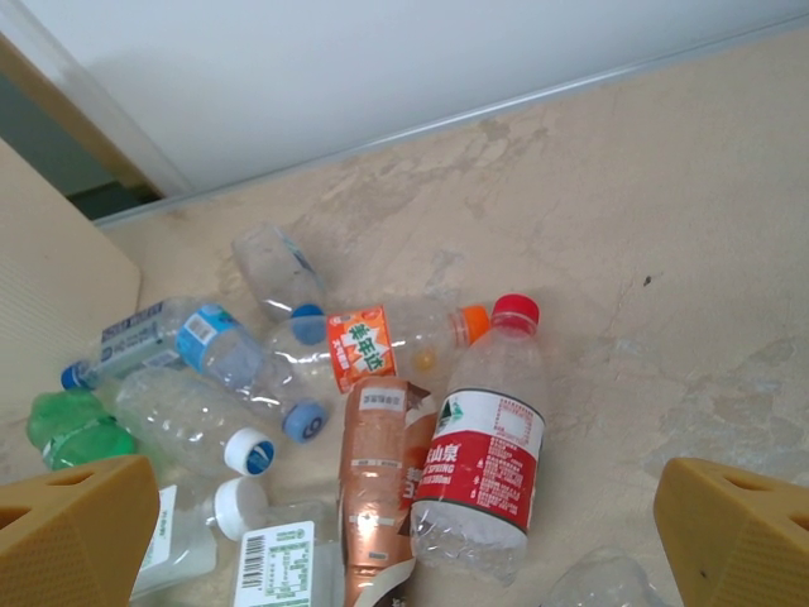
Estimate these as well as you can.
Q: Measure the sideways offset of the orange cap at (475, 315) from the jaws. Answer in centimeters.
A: It comes to 4.9 cm right.
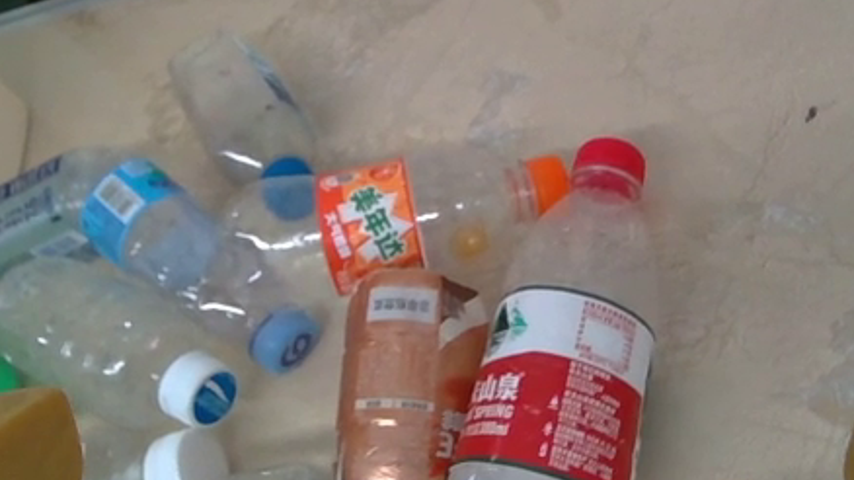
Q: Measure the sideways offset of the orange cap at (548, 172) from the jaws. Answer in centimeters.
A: It comes to 3.9 cm right.
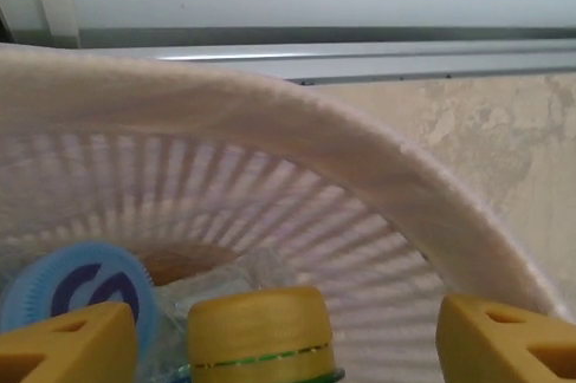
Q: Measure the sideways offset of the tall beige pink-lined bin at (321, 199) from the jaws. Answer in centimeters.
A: It comes to 1.1 cm right.
